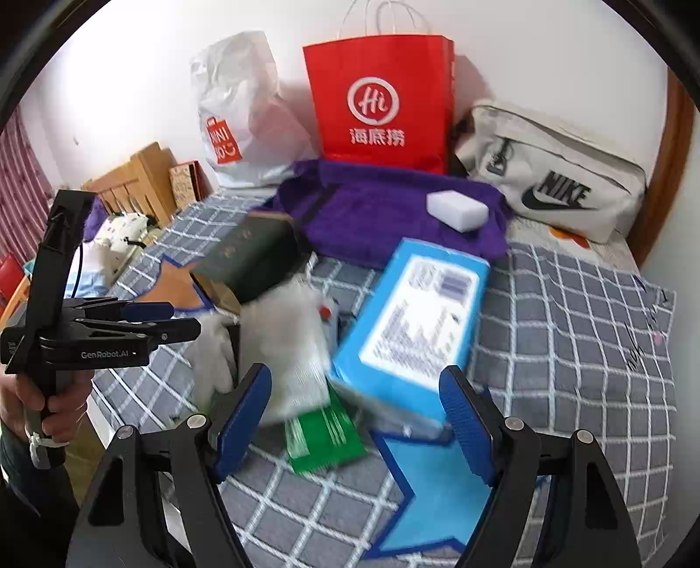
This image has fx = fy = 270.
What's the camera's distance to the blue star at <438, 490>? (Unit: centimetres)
about 16.1 cm
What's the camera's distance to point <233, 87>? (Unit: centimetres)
about 31.5 cm
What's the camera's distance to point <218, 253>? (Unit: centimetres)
about 27.4 cm
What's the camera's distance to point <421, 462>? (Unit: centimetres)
about 17.9 cm
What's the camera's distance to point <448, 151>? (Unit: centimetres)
about 38.9 cm
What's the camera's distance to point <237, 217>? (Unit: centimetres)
about 43.6 cm
